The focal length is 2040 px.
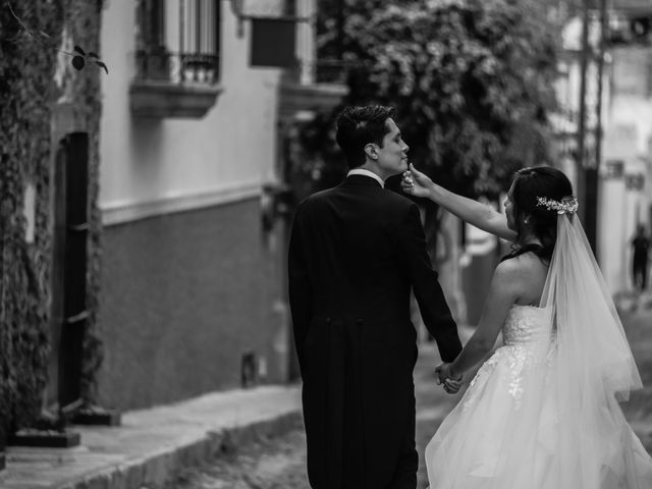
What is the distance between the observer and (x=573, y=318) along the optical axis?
27.4 ft

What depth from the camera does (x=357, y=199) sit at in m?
8.06

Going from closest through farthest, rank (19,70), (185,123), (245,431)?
(19,70), (245,431), (185,123)

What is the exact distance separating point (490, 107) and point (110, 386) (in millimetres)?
10554

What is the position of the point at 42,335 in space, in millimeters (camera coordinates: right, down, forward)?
(-1760, 566, 12636)

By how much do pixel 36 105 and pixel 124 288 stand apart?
3575 mm

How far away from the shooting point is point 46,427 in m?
12.4

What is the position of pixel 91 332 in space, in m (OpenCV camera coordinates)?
(-1.64, 0.62, 14.26)

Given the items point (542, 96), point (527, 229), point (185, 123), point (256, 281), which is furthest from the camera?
point (542, 96)

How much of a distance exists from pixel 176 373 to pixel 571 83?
113ft

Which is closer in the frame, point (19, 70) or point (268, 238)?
point (19, 70)

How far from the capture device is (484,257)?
1625 inches

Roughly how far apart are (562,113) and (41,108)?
57.0ft

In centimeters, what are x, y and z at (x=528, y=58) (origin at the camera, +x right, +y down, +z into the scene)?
(253, -233, 2549)

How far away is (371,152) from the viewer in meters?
8.05

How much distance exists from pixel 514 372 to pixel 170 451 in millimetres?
4664

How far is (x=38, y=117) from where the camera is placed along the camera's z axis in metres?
12.4

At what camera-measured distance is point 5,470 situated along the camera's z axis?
11085 millimetres

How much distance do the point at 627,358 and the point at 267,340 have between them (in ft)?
50.2

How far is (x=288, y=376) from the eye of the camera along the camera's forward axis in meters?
25.6

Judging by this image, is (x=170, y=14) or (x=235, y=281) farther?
(x=235, y=281)

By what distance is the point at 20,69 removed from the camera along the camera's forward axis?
11.7m
